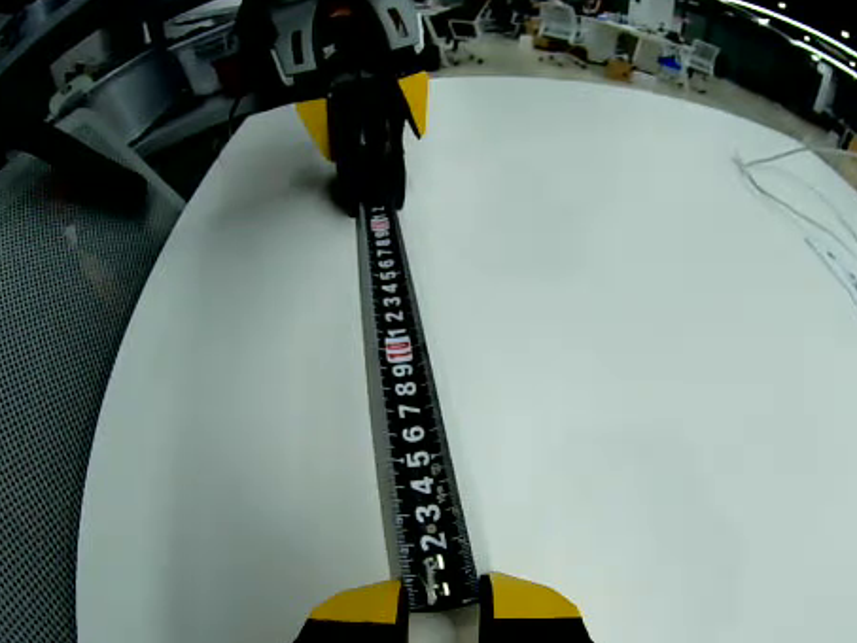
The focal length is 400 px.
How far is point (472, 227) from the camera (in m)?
0.225
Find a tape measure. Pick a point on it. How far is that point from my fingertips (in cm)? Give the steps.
Where the fingertips would meet: at (458, 563), depth ~ 12.5 cm
Tape measure: at (422, 500), depth ~ 13.3 cm
Forward = object depth - fingertip depth = 13.3 - 12.5 = 0.8 cm
Right of the fingertips ~ -1.2 cm
Down from the fingertips ~ -2.1 cm
Distance = sqrt(forward**2 + right**2 + down**2) = sqrt(0.8**2 + (-1.2)**2 + (-2.1)**2) = 2.5 cm
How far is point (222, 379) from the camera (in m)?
0.174
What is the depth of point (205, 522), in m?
0.136
